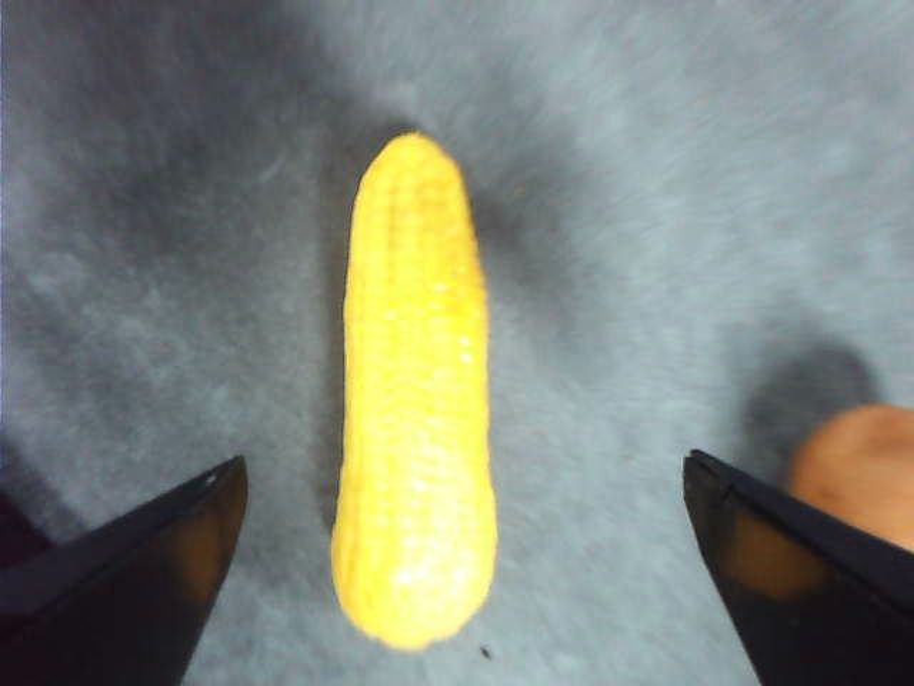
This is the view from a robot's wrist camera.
The sideways correction needed to align the end effector with the potato at <863, 463> is 109 mm right.
The corn at <414, 393> sits 41 mm from the gripper's fingertips.
Depth-wise, along the approach, the potato at <863, 463> lies in front of the fingers by 41 mm.
